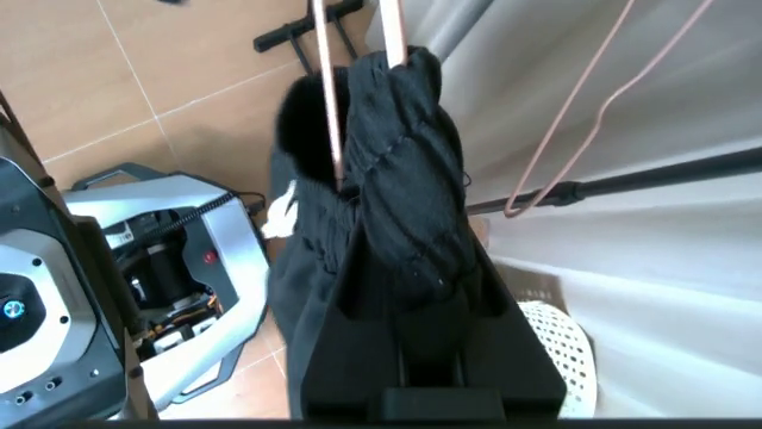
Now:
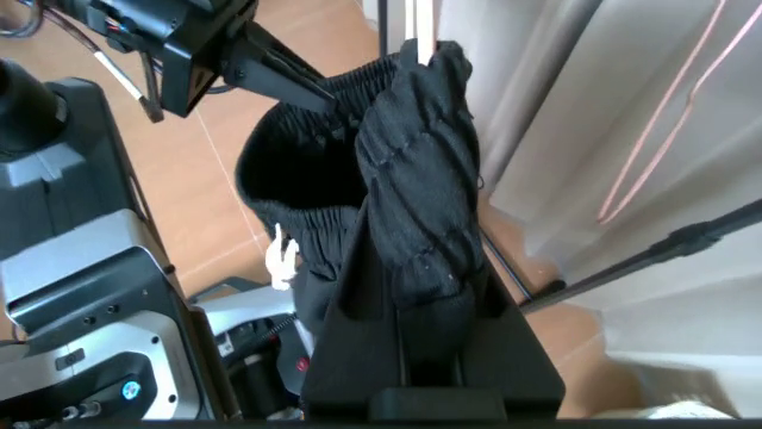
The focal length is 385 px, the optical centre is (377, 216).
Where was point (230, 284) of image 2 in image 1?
[126, 170]
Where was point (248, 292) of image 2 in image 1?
[148, 182]
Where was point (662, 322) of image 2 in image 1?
[534, 238]
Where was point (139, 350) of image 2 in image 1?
[18, 272]
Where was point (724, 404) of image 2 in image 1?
[559, 302]
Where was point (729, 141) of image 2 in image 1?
[620, 104]
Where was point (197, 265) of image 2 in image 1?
[83, 142]
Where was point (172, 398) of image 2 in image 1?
[63, 319]
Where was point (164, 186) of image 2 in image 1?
[29, 37]
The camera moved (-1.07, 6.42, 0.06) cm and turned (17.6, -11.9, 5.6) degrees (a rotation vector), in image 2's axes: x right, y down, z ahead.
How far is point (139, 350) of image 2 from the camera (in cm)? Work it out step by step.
Match in image 1: (18, 272)
Lens distortion: small
With the camera's turn undone = (18, 272) rotated by (-17.6, 11.9, -5.6) degrees = (130, 414)
Parallax in y = 414 - 350 = 64 px
Pixels from centre = 414 - 216 = 198 px
Depth = (focal length * move down - pixels from centre * move ahead) / parallax = (385 * 6.42 - 198 * 0.06) / 64 = (2471.7 - 11.88) / 64 = 2459.82 / 64 = 38.4 cm
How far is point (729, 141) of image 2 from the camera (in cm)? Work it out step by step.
Match in image 1: (620, 104)
Lens distortion: too large to triangulate
Depth by eye ≈ 53.4 cm
